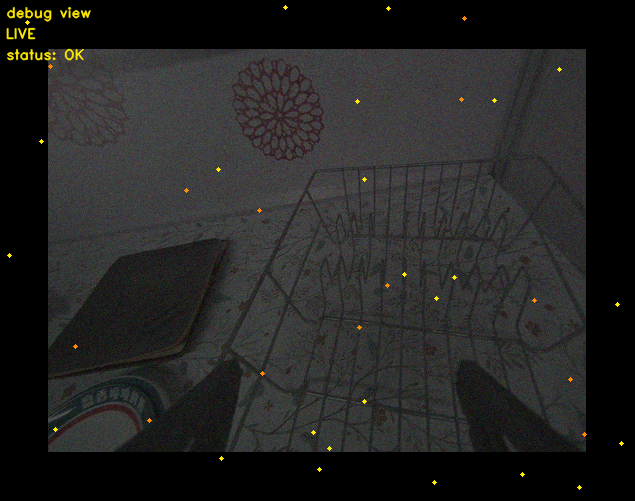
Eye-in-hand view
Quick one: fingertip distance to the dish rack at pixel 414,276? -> Around 27cm, I'd say.
